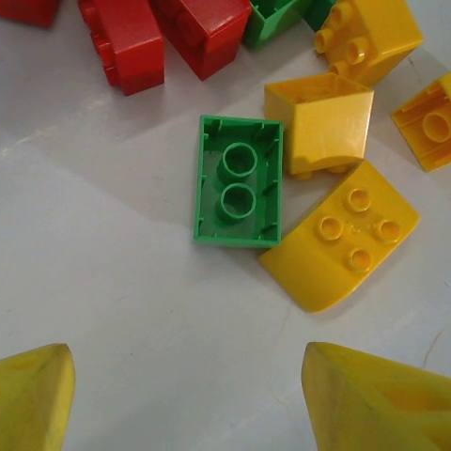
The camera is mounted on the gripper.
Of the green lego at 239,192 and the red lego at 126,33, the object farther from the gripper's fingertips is the red lego.
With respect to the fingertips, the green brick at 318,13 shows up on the right side of the frame.
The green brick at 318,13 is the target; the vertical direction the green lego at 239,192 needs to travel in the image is up.
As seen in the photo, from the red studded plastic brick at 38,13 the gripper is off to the right.
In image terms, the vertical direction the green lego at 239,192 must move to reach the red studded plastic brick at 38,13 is up.
